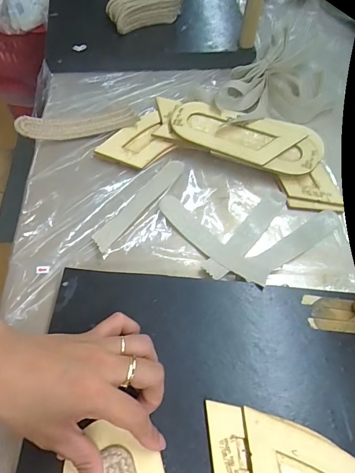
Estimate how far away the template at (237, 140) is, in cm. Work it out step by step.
Edges: (169, 121), (322, 157)
True size ≈ 18.9 cm
Size in the image = √((322 - 169)² + (157 - 121)²) = 157 px
Focal length ≈ 360 px
Distance = focal length · true size / size in the image = 360 · 18.9 / 157 = 43.3 cm
